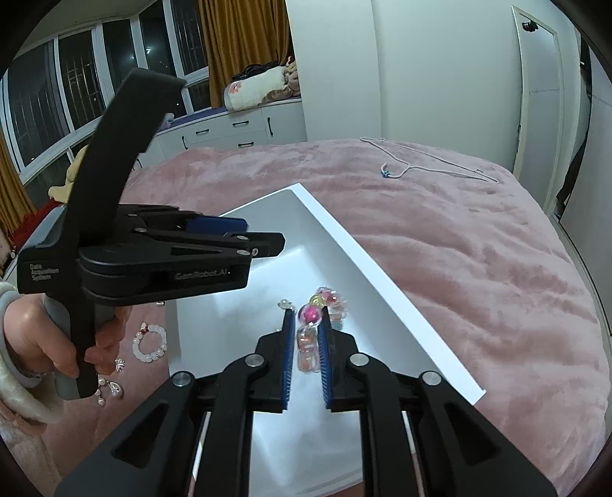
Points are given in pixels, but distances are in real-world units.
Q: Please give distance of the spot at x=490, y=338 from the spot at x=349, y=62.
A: 1130 millimeters.
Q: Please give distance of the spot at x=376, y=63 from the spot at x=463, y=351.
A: 1127 millimeters.
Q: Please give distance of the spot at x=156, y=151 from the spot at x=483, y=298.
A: 2291 millimeters.
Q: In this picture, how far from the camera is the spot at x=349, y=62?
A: 786 millimeters.
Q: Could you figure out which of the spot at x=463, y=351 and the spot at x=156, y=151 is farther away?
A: The spot at x=156, y=151.
